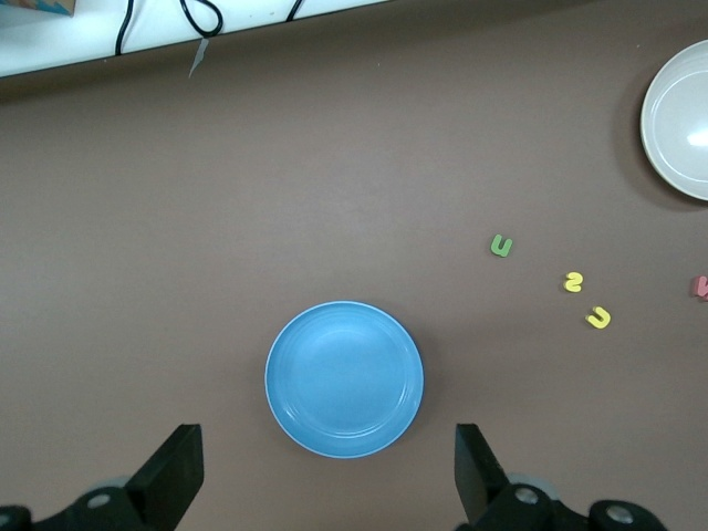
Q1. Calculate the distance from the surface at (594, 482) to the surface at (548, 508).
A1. 56.5 centimetres

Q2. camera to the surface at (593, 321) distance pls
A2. 54.5 centimetres

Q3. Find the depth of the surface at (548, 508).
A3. 10.0 centimetres

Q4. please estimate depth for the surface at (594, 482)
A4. 54.9 centimetres

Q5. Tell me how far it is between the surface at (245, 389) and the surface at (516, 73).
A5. 54.0 centimetres

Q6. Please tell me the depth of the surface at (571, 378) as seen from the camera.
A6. 54.9 centimetres

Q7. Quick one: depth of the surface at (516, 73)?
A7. 54.5 centimetres

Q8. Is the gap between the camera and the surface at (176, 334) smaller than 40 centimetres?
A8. no

